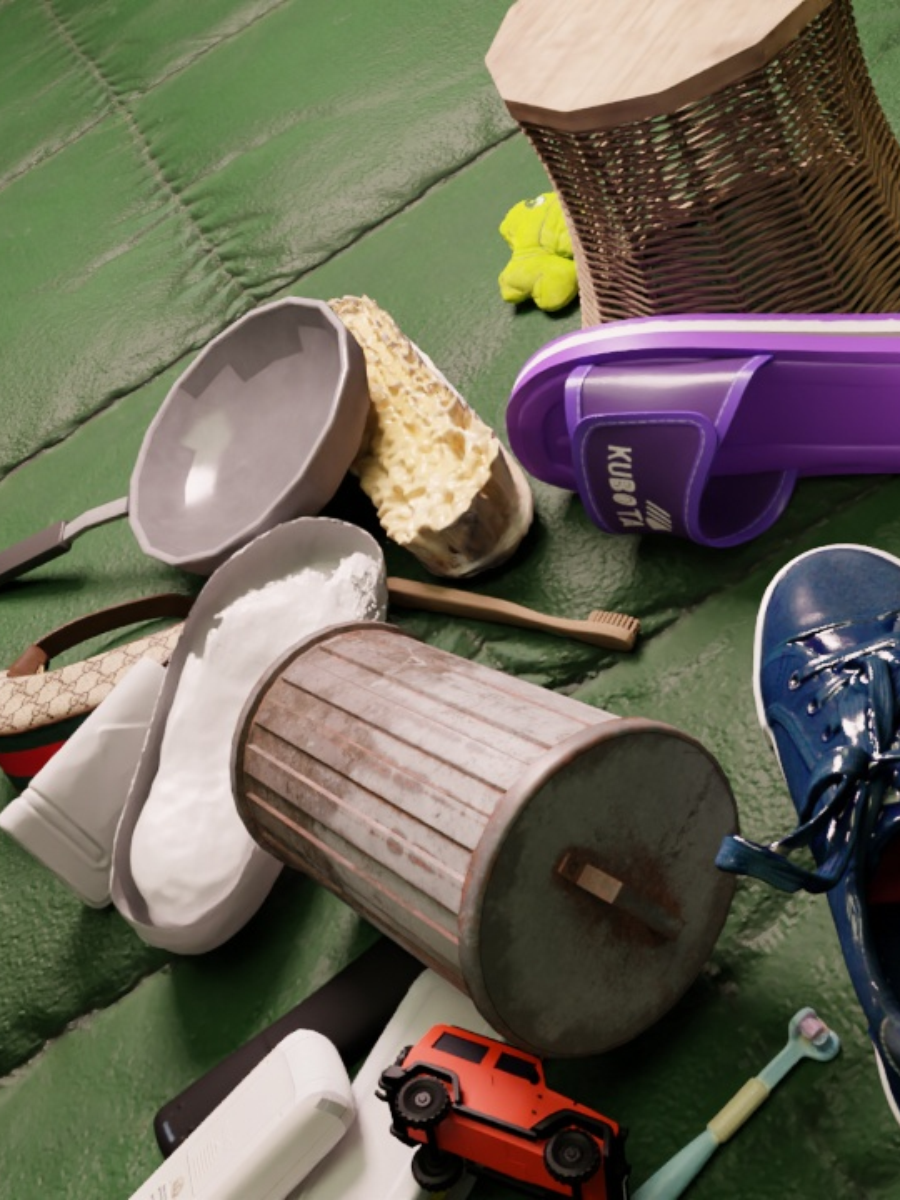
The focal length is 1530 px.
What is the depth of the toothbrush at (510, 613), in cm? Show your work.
Edge pixels: (386, 586), (638, 635)
Real size across the view ≈ 13.5 cm
Size in pixels = √((638 − 386)² + (635 − 586)²) = 257 px
Depth = focal length × real size ÷ size in pixels = 1530 × 13.5 ÷ 257 = 80.4 cm
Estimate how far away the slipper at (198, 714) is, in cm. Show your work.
Edge pixels: (327, 518), (151, 947)
Real size across the view ≈ 23.5 cm
Size in pixels = √((327 − 151)² + (947 − 518)²) = 464 px
Depth = focal length × real size ÷ size in pixels = 1530 × 23.5 ÷ 464 = 77.5 cm
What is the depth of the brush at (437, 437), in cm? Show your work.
Edge pixels: (328, 301), (510, 558)
Real size across the view ≈ 18.7 cm
Size in pixels = √((510 − 328)² + (558 − 301)²) = 315 px
Depth = focal length × real size ÷ size in pixels = 1530 × 18.7 ÷ 315 = 90.8 cm
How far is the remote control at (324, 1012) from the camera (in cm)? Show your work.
Edge pixels: (165, 1158), (419, 962)
Real size across the view ≈ 14.2 cm
Size in pixels = √((419 − 165)² + (1158 − 962)²) = 321 px
Depth = focal length × real size ÷ size in pixels = 1530 × 14.2 ÷ 321 = 67.7 cm
